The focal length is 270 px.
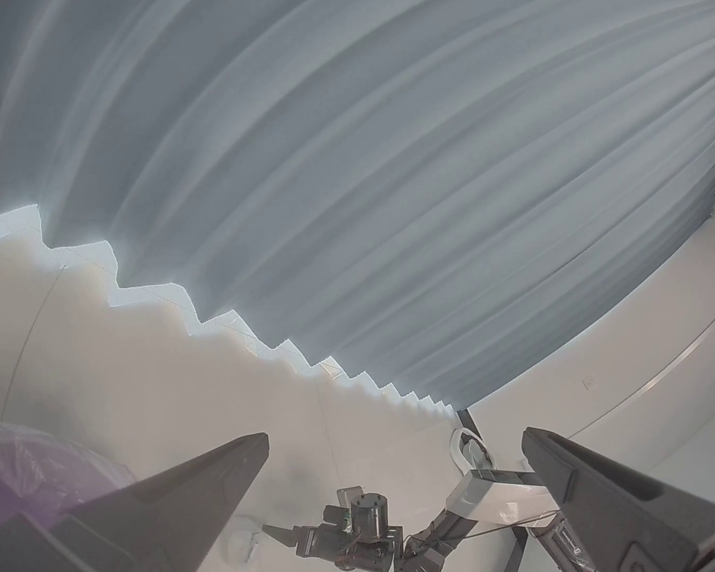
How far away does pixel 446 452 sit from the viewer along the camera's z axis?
53.88 inches

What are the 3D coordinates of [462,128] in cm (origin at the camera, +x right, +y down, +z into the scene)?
(23.4, -37.3, 56.1)

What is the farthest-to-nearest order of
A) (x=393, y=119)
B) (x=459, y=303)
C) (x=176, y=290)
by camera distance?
1. (x=459, y=303)
2. (x=176, y=290)
3. (x=393, y=119)

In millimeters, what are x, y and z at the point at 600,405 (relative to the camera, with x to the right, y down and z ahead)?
(1627, 797, 1311)

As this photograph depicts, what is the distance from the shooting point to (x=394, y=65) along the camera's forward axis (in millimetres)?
433

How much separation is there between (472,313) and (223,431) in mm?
912

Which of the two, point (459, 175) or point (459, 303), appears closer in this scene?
point (459, 175)

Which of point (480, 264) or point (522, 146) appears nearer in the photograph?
point (522, 146)

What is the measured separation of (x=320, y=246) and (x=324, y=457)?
0.603m

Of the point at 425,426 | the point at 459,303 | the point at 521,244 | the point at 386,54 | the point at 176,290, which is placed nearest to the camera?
the point at 386,54

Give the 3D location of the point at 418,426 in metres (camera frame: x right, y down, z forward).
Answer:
(0.312, 0.743, 1.315)

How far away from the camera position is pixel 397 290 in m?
0.814

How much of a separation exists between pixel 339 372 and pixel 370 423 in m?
0.240

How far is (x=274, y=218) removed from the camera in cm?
57.2

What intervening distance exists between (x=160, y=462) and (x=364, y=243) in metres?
0.642

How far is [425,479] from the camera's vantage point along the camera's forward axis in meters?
1.024

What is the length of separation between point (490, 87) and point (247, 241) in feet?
1.956

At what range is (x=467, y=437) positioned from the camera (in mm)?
1630

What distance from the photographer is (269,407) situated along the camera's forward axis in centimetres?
70.1

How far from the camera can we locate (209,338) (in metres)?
0.695

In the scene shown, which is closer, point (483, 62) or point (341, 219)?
point (483, 62)

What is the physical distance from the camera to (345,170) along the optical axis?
519mm

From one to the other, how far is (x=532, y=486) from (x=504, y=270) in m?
0.765
